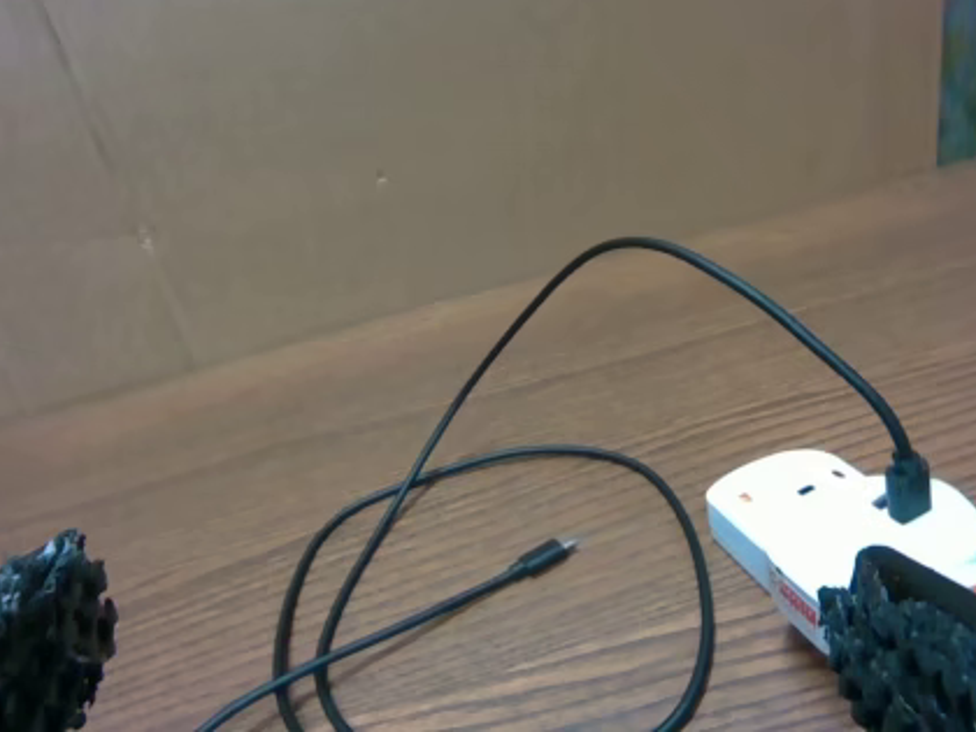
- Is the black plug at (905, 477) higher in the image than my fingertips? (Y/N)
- Y
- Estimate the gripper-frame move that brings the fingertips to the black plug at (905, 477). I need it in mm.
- right: 144 mm, then down: 88 mm, then forward: 139 mm
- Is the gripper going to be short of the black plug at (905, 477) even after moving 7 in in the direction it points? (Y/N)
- N
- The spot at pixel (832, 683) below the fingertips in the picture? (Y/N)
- Y
